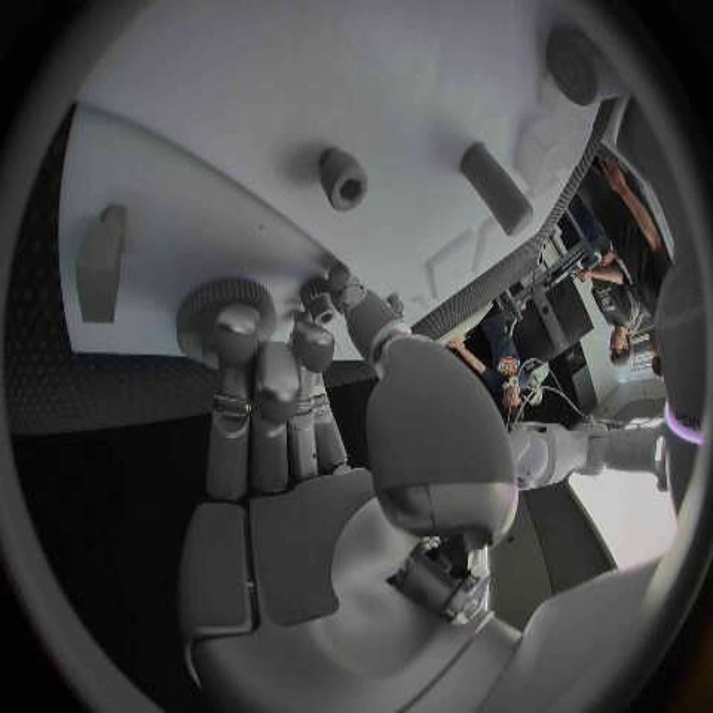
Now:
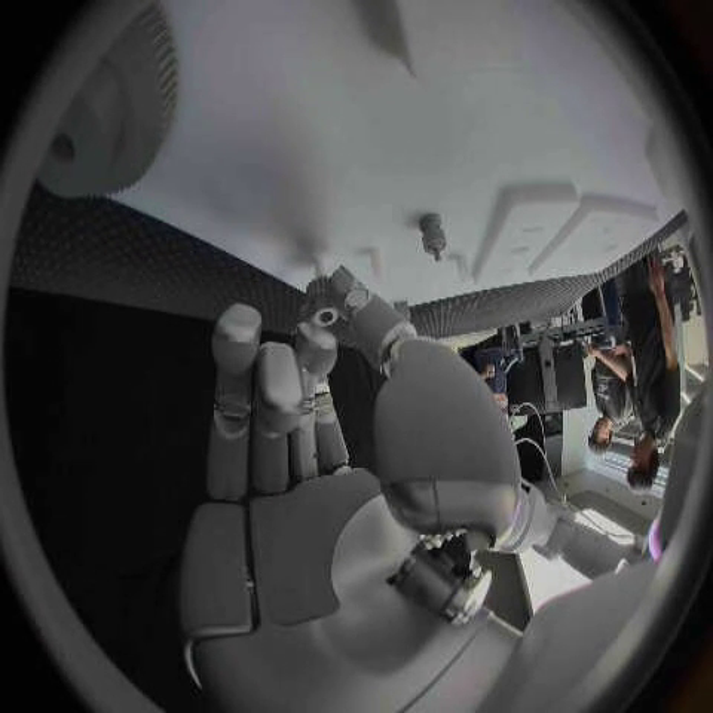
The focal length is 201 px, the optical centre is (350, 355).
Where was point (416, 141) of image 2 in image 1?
[373, 279]
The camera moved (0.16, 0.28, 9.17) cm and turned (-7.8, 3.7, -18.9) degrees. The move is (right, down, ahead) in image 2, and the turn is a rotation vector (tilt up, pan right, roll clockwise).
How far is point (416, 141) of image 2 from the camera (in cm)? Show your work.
Same point in image 1: (373, 279)
Lens distortion: too large to triangulate
Depth by eye ≈ 5.7 cm
